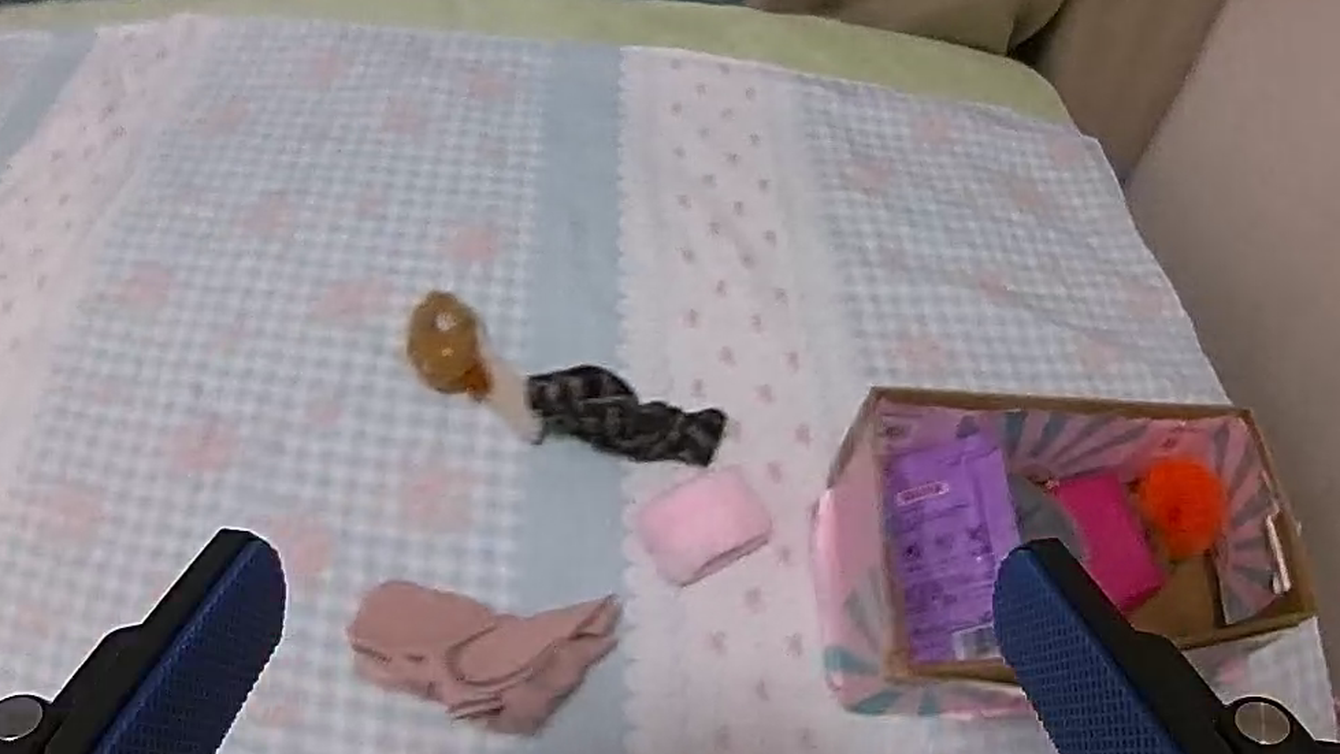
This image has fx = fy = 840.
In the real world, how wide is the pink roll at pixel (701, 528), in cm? about 7.7 centimeters
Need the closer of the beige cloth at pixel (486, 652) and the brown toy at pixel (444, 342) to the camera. the beige cloth
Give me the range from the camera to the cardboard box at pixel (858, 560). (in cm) about 45.2 centimeters
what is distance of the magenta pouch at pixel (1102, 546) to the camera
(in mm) about 482 millimeters
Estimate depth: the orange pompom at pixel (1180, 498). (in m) about 0.497 meters
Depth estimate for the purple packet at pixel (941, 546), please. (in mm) about 473 millimeters
